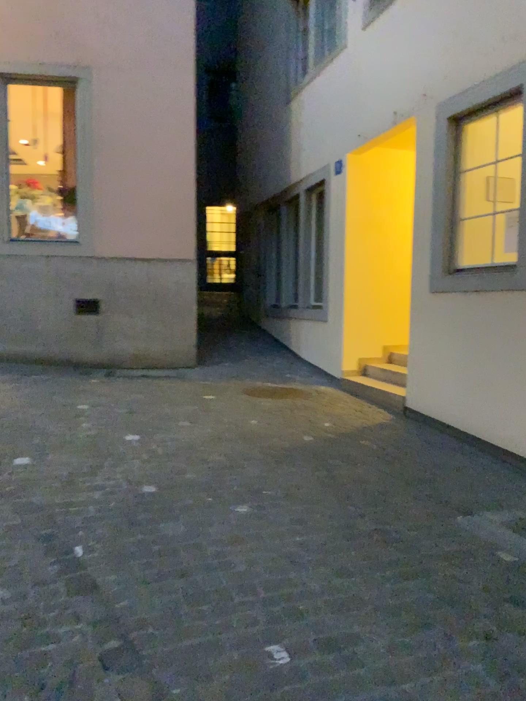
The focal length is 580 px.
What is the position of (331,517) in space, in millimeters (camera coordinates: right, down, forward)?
(369, 927, 3092)

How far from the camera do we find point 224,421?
15.4ft

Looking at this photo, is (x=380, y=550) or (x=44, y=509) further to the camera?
(x=44, y=509)

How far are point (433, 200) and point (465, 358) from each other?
1.31 metres

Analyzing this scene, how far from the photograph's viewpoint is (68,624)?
2.09m

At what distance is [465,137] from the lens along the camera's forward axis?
4574 millimetres

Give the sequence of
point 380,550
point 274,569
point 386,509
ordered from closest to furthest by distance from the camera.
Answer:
1. point 274,569
2. point 380,550
3. point 386,509

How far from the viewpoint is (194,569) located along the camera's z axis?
2.51 m

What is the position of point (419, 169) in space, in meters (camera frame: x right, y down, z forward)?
(1.30, -1.43, 4.82)

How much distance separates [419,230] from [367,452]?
1927 mm

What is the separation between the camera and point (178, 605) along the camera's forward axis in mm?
2242

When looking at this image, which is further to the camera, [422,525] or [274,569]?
[422,525]

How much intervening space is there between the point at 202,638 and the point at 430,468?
229 cm

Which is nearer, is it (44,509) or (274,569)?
(274,569)

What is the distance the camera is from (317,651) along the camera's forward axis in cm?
200

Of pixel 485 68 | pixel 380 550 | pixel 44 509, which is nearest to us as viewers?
pixel 380 550

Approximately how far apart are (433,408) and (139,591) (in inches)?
124

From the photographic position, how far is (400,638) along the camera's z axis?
6.90ft

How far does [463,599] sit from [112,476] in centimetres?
204

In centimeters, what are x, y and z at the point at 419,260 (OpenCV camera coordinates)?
(132, -69, 490)

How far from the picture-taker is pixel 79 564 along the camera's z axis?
98.3 inches

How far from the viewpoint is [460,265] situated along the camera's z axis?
185 inches

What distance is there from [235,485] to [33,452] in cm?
137
